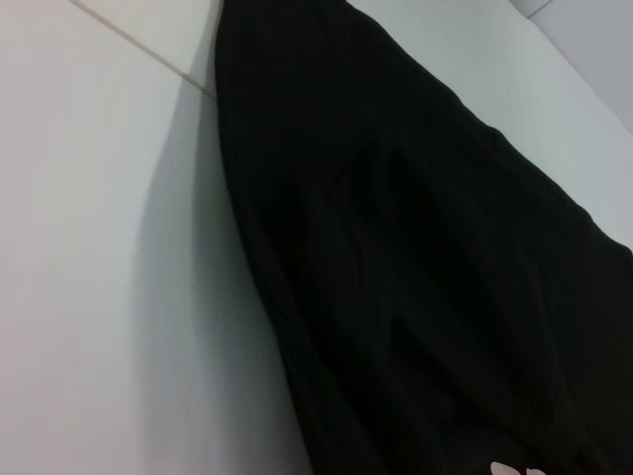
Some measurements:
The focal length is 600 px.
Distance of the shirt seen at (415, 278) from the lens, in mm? 331
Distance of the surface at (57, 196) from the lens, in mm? 206
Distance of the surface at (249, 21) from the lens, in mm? 337
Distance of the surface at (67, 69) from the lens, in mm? 235
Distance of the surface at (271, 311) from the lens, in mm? 246
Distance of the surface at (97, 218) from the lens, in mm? 213
